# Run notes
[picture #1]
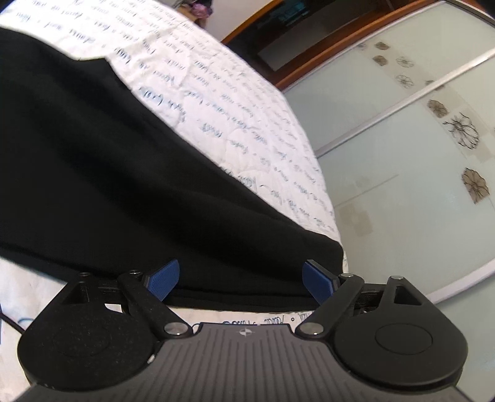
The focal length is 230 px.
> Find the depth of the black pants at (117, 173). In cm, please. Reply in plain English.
From the look of it, the black pants at (117, 173) are 17.7 cm from the camera.
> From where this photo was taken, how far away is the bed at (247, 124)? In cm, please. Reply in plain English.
The distance from the camera to the bed at (247, 124) is 43.4 cm.
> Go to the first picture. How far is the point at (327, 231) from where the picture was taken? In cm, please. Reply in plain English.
The camera sees the point at (327, 231) at a depth of 49.2 cm.
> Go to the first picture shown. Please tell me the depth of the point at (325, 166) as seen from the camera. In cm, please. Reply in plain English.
The image puts the point at (325, 166) at a depth of 111.0 cm.
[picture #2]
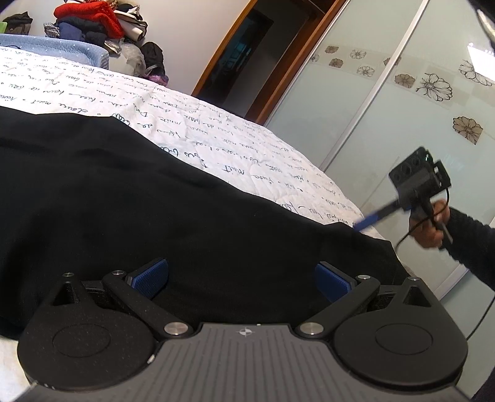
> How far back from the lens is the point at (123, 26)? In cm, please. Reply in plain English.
Looking through the camera, the point at (123, 26) is about 144.7 cm away.
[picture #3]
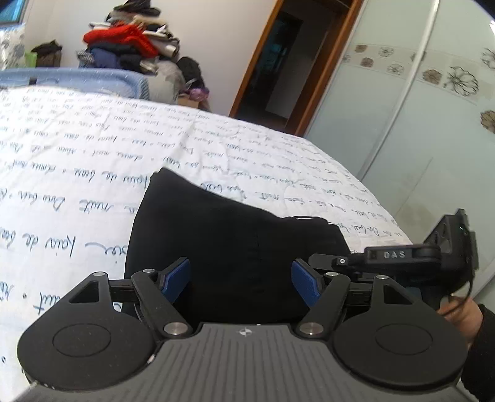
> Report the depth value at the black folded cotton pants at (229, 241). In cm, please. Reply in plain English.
The z-distance from the camera to the black folded cotton pants at (229, 241) is 26.6 cm.
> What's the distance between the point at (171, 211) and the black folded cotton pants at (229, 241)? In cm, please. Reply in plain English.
The direct distance between the point at (171, 211) and the black folded cotton pants at (229, 241) works out to 7.8 cm.
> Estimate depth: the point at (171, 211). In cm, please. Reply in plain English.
The range from the camera to the point at (171, 211) is 27.0 cm.
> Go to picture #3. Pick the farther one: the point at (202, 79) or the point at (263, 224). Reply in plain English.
In terms of distance to the camera, between the point at (202, 79) and the point at (263, 224) the larger belongs to the point at (202, 79).
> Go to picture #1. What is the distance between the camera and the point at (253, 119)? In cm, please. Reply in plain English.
The distance between the camera and the point at (253, 119) comes out to 46.8 cm.
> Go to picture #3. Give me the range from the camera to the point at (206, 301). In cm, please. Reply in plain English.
From the look of it, the point at (206, 301) is 18.4 cm from the camera.
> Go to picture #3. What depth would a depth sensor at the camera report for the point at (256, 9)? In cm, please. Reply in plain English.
The point at (256, 9) is at a depth of 197.3 cm.
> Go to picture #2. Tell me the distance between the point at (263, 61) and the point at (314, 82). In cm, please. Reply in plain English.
Measured in 3D, the distance from the point at (263, 61) to the point at (314, 82) is 231.9 cm.
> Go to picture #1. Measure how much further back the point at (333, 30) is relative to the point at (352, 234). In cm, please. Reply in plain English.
Along the optical axis, the point at (333, 30) is offset behind the point at (352, 234) by 154.7 cm.
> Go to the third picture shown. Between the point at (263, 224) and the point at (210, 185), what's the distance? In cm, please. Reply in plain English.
The point at (263, 224) and the point at (210, 185) sit about 11.4 cm from each other.
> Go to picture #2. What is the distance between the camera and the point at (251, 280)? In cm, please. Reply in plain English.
The estimated depth of the point at (251, 280) from the camera is 17.0 cm.
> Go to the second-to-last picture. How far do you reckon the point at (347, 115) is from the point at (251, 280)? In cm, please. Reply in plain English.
The segment joining the point at (347, 115) and the point at (251, 280) has a length of 121.8 cm.
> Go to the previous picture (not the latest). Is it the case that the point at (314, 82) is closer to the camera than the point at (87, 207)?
Nope
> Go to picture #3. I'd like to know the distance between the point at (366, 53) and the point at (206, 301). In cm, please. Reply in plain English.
Measured in 3D, the distance from the point at (366, 53) to the point at (206, 301) is 170.1 cm.
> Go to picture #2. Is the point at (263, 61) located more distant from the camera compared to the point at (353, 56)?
Yep
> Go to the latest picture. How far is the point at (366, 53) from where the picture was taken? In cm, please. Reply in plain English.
From where the picture was taken, the point at (366, 53) is about 113.7 cm away.
